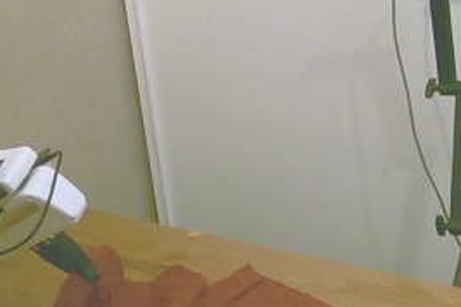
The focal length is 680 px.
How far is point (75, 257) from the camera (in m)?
0.887
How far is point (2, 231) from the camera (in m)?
0.876
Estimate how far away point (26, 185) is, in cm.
79.4
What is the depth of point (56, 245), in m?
0.872
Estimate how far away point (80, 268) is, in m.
0.890
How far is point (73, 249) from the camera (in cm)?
88.9
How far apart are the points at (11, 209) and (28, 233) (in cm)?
4.1
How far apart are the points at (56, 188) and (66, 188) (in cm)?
1.4
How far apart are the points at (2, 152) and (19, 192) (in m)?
0.073
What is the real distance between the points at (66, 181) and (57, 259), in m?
0.132
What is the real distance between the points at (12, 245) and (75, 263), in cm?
8.4
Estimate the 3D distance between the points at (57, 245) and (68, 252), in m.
0.018
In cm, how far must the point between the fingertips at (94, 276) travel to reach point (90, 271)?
1.6
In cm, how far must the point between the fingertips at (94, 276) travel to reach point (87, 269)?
2.2
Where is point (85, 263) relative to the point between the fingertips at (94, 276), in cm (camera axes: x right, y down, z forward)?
-0.9, -2.2, -1.6
